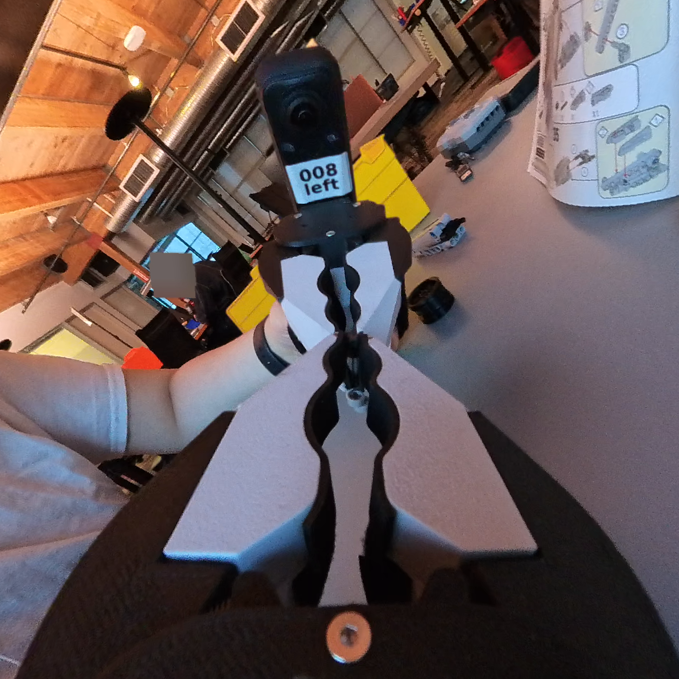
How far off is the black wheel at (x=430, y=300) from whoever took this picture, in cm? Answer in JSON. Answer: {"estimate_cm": 27.6}
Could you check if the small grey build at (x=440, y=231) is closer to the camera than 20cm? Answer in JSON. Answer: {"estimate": false}
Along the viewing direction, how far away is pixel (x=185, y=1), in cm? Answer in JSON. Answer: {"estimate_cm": 543.5}
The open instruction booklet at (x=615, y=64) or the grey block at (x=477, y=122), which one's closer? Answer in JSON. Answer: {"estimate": "open instruction booklet"}
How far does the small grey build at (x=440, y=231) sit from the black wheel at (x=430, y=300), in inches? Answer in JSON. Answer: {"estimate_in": 4.2}
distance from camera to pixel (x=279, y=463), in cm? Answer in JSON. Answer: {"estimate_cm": 7.9}
